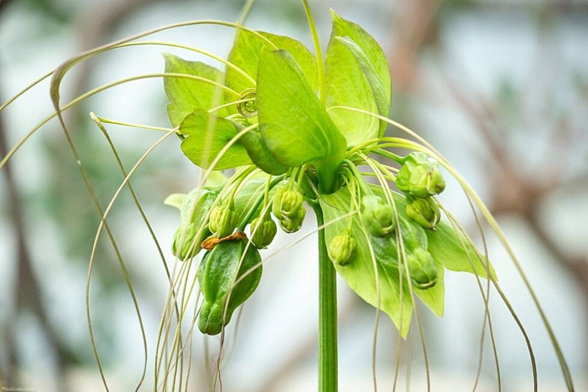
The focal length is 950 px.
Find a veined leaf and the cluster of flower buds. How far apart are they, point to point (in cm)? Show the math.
Veined leaf: pixel (296, 118), depth ≈ 40.3 cm
Cluster of flower buds: pixel (421, 188), depth ≈ 40.5 cm
Offset in the image plane ≈ 6.1 cm
Depth offset = 40.5 - 40.3 = 0.2 cm
Straight-line distance = √(offset in the image plane² + depth offset²) = √(6.1² + 0.2²) = 6.1 cm
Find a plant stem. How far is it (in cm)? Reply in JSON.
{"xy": [327, 313], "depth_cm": 44.1}
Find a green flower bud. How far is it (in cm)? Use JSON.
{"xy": [224, 281], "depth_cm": 42.1}
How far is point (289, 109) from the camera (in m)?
0.40
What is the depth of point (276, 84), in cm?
39.4
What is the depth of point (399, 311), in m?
0.43
